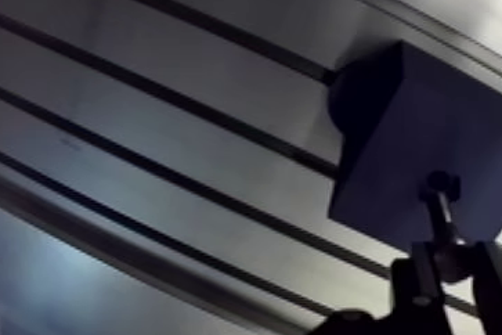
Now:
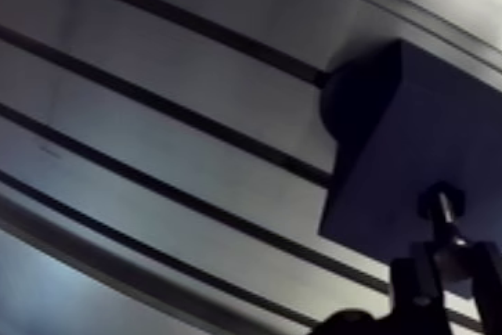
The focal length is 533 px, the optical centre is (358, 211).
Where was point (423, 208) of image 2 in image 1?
[423, 195]
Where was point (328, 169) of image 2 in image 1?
[335, 161]
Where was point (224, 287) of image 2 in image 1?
[235, 273]
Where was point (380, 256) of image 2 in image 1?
[383, 238]
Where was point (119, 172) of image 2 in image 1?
[137, 164]
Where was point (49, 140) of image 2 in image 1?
[70, 134]
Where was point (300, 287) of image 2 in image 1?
[308, 273]
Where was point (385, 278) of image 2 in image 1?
[386, 264]
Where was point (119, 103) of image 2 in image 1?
[139, 98]
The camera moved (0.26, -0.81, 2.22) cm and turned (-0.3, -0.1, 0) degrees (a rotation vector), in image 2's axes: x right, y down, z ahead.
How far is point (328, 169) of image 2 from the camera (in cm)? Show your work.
In image 1: (335, 161)
Lens distortion: small
Corrected for the turn = (335, 161) rotated by (0.3, 0.1, 0) degrees = (336, 158)
Parallax in y = 158 - 169 = -11 px
Pixels from centre = 158 - 211 = -53 px
Depth = (focal length × move down - pixels from centre × move ahead) / parallax = (533 × (-0.81) - (-53) × 2.22) / (-11) = (-431.73 - (-117.66)) / (-11) = -314.07 / (-11) = 28.6 cm
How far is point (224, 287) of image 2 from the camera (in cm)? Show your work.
In image 1: (235, 273)
Lens distortion: small
Corrected for the turn = (235, 273) rotated by (0.3, 0.1, 0) degrees = (236, 270)
Parallax in y = 270 - 287 = -17 px
Pixels from centre = 270 - 211 = 59 px
Depth = (focal length × move down - pixels from centre × move ahead) / parallax = (533 × (-0.81) - 59 × 2.22) / (-17) = (-431.73 - 130.98) / (-17) = -562.71 / (-17) = 33.1 cm
